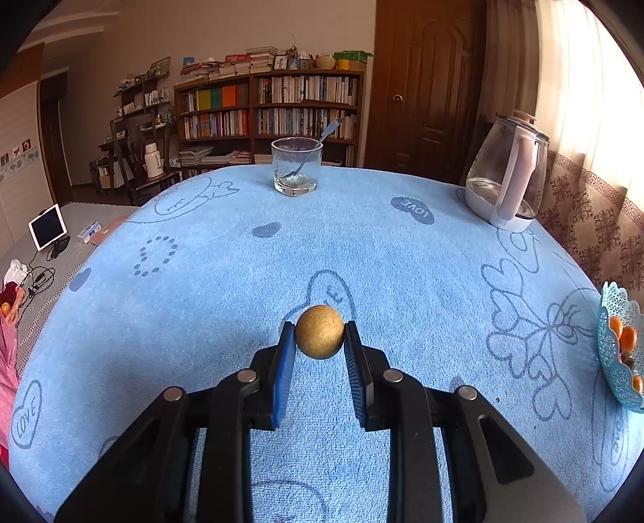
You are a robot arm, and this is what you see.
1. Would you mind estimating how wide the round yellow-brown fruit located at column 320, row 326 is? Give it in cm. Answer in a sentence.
A grasp on the round yellow-brown fruit located at column 320, row 326 requires a jaw opening of about 2.3 cm.
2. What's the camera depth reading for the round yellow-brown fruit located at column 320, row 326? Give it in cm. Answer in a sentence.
The camera sees the round yellow-brown fruit located at column 320, row 326 at a depth of 11.1 cm.
